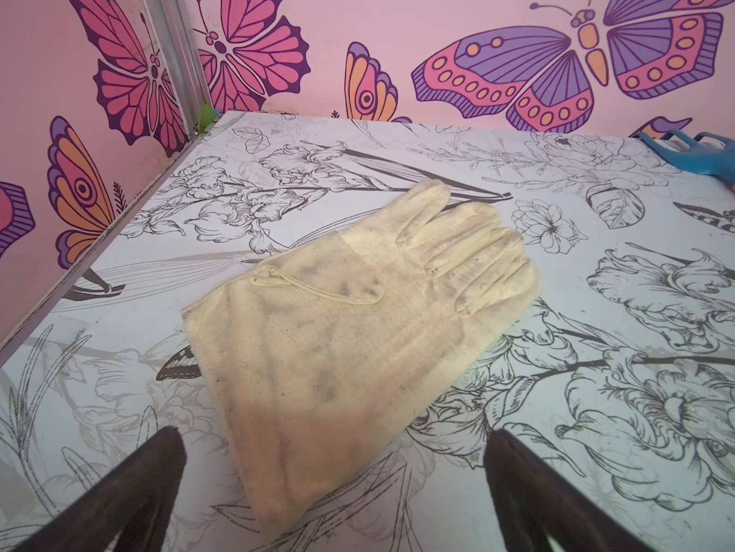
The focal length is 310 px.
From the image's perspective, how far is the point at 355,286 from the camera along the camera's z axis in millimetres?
211

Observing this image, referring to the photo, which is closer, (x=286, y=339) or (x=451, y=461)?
(x=451, y=461)

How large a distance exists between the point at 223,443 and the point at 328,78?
401mm

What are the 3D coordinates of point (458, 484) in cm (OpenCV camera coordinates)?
(4.1, 9.2, 15.2)

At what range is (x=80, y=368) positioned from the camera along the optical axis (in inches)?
6.59

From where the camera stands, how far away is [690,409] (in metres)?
0.187

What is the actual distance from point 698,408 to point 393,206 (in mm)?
213

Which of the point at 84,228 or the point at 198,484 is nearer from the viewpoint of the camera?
the point at 198,484

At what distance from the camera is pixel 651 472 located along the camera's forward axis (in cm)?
16.5

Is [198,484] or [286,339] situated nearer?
[198,484]

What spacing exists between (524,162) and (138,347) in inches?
14.91

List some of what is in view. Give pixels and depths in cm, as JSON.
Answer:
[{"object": "cream glove", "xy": [363, 310], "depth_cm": 20.2}]

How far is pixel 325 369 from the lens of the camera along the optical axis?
0.176 m

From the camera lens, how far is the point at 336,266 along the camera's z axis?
8.72 inches

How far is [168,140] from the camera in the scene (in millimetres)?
387

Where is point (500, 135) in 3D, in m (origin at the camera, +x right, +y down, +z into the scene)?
(0.153, -0.156, 0.381)

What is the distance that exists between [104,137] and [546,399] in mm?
433

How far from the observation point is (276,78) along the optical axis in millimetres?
396
